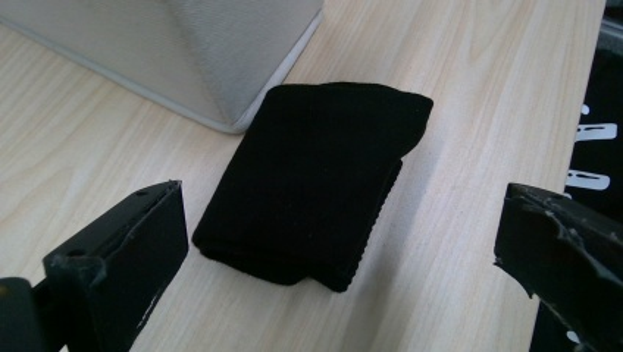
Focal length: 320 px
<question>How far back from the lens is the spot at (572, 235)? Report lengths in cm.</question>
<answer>~6.5cm</answer>
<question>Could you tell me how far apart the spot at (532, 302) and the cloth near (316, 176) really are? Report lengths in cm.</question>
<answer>~11.5cm</answer>
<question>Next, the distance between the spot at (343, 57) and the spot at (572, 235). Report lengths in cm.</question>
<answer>~15.7cm</answer>
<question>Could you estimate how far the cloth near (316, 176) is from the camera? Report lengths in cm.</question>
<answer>~15.2cm</answer>
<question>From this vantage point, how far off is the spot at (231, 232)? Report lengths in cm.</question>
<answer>~14.3cm</answer>
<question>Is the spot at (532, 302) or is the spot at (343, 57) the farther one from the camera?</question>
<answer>The spot at (343, 57)</answer>
